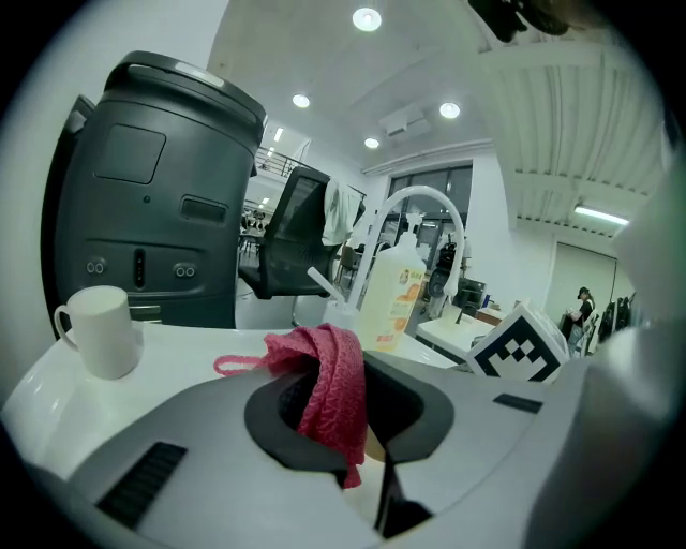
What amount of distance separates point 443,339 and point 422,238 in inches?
211.21

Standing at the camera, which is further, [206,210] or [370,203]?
[370,203]

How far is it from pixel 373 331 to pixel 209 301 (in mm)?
463

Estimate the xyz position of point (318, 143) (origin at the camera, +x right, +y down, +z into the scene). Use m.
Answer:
(-0.886, -4.810, 5.024)

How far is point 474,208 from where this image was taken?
3.627 metres

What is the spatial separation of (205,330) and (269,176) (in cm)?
611.0

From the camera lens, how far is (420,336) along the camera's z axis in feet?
1.903

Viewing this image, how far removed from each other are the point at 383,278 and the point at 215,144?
20.90 inches

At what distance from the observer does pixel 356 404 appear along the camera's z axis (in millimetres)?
74

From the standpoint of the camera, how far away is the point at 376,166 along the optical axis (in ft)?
19.371

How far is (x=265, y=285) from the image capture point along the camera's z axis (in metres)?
0.693

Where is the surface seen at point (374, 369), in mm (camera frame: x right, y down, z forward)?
(17, 52, 80)

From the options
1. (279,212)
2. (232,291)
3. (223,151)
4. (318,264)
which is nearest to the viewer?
(223,151)

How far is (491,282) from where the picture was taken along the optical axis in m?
3.281

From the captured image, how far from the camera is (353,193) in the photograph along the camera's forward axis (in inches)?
28.79

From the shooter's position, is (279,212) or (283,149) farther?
(283,149)

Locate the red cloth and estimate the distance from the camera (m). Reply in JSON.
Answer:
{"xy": [330, 369], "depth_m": 0.079}

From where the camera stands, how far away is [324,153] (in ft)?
17.338
